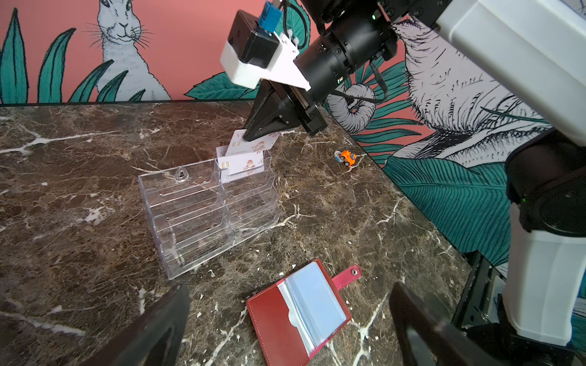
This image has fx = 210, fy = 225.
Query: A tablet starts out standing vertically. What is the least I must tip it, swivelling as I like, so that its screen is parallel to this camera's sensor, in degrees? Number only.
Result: 44
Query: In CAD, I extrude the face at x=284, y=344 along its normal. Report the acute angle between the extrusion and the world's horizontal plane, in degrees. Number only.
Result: 82
